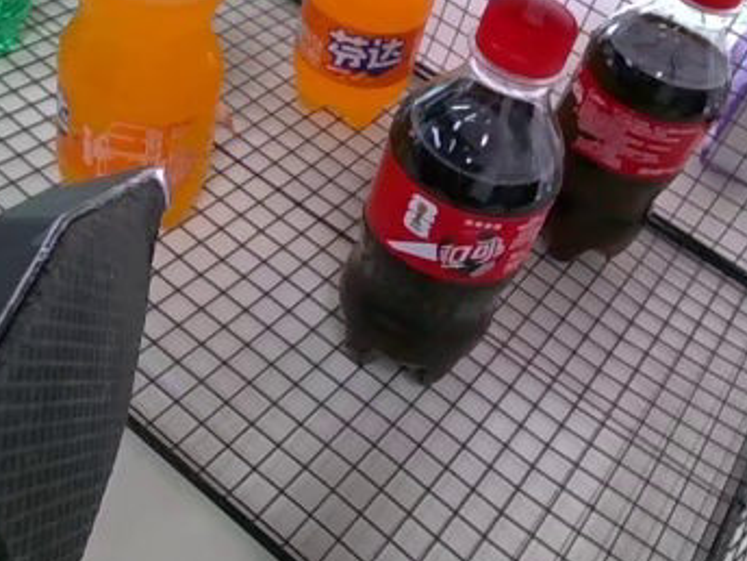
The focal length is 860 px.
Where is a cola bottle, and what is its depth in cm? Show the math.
Location: (467, 179)
Opposite edges: (386, 156), (546, 209)
Span in pixels = sqrt((546 - 386)^2 + (209 - 156)^2) = 169 px
Real span: about 5.6 cm
Distance = focal length * real span / span in pixels = 860 * 5.6 / 169 = 28.5 cm
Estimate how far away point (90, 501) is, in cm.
7.8
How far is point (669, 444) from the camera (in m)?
0.351
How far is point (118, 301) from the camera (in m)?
0.086
